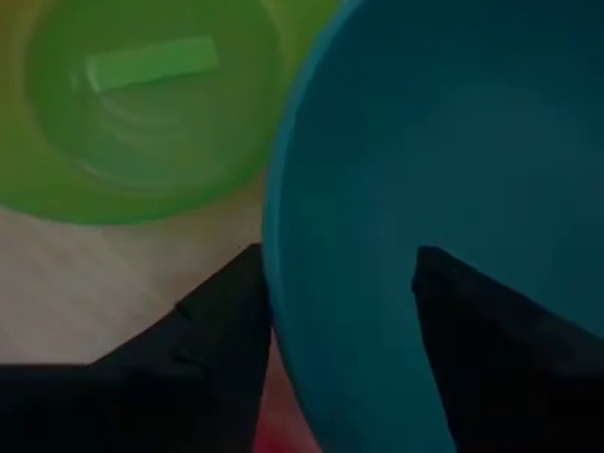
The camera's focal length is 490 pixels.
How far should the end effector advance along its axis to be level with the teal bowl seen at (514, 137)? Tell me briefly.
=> 5cm.
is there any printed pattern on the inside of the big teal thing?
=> no, the inside looks plain and smooth with no pattern visible.
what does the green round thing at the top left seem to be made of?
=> probably translucent plastic
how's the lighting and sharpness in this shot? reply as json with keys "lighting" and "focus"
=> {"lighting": "dim", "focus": "blurry"}
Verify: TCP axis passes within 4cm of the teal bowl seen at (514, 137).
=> Nope.
